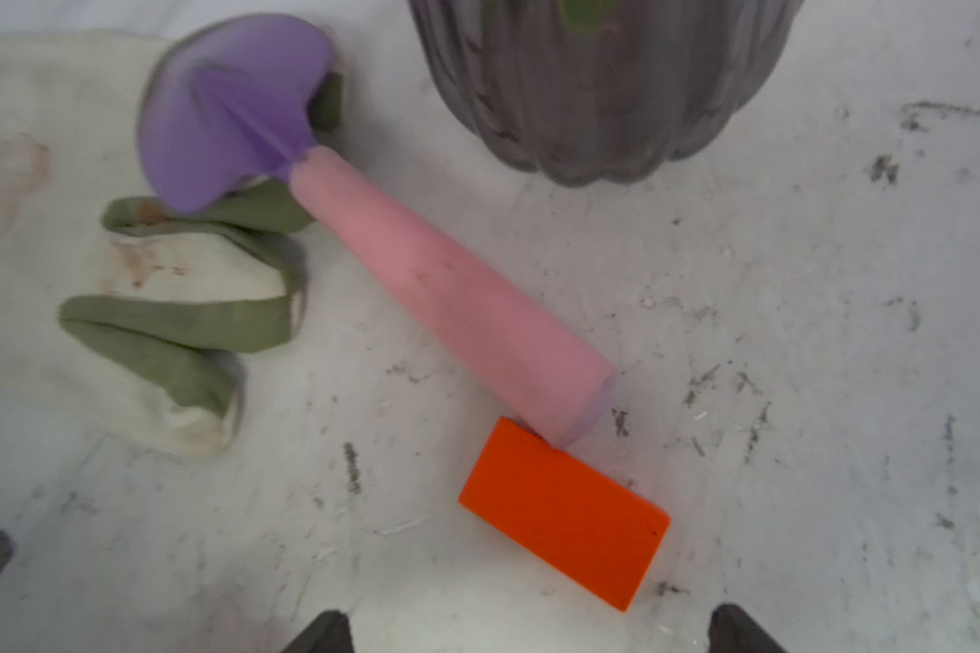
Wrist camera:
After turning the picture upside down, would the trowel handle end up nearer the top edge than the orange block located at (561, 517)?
No.
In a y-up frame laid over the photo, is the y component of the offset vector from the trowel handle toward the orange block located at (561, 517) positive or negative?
Negative.
